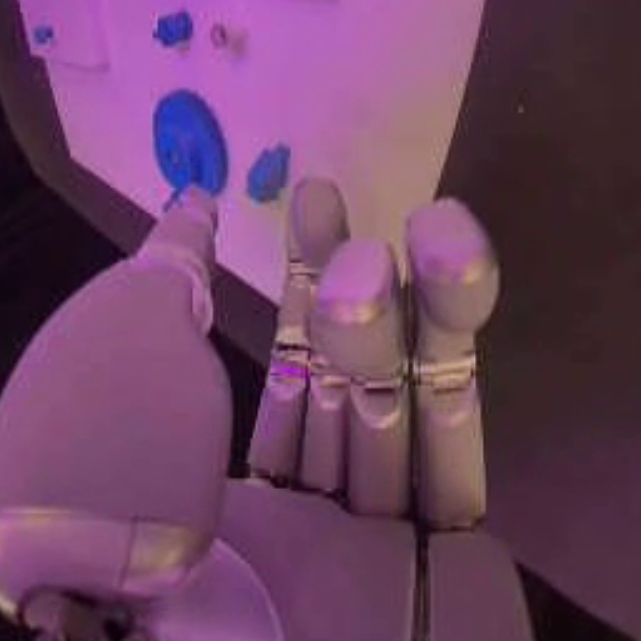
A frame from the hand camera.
### Find the distance between pixel (266, 194) and the camera.
[1] 63.2 centimetres [2] 16.7 centimetres [3] 32.5 centimetres [4] 123.2 centimetres
2

### distance camera pixel (76, 88)
[1] 68.9 centimetres [2] 39.0 centimetres [3] 22.0 centimetres
3

### Which is the far one, pixel (497, 18) or pixel (136, 101)?
[1] pixel (497, 18) [2] pixel (136, 101)
2

